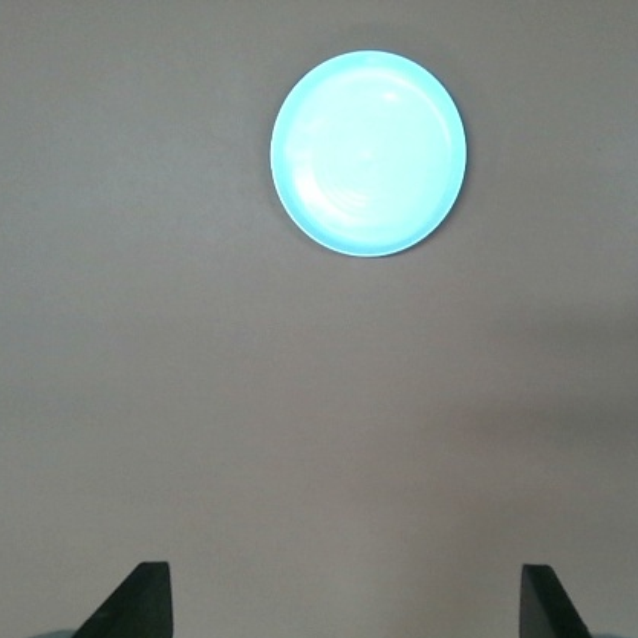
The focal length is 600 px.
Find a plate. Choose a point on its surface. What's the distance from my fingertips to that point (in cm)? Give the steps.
Where the fingertips would meet: pixel (345, 598), depth ≈ 16.4 cm
Plate: pixel (369, 138), depth ≈ 56.6 cm
Forward = object depth − fingertip depth = 56.6 − 16.4 = 40.2 cm
Right of the fingertips ≈ -0.2 cm
Down from the fingertips ≈ -28.7 cm
Straight-line distance = √(forward² + right² + down²) = √(40.2² + (-0.2)² + (-28.7)²) = 49.4 cm
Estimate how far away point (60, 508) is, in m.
0.676
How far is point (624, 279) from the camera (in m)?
0.585
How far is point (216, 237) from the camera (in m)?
0.601
